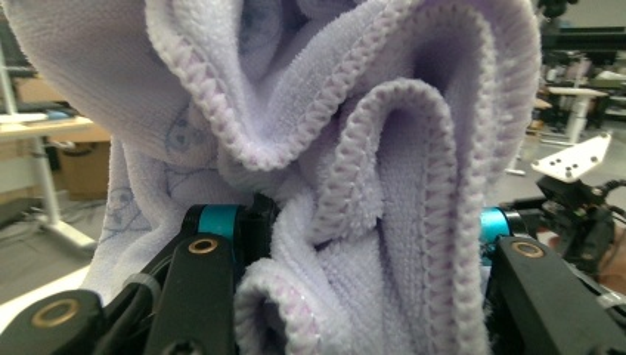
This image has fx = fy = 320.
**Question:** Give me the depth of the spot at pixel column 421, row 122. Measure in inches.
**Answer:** Close to 2.5 inches.

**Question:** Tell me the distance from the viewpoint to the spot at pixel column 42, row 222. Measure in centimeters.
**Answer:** Around 170.5 centimeters.

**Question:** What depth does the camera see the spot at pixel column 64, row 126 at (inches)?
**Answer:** Maybe 50.1 inches.

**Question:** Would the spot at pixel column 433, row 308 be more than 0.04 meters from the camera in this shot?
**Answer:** Yes

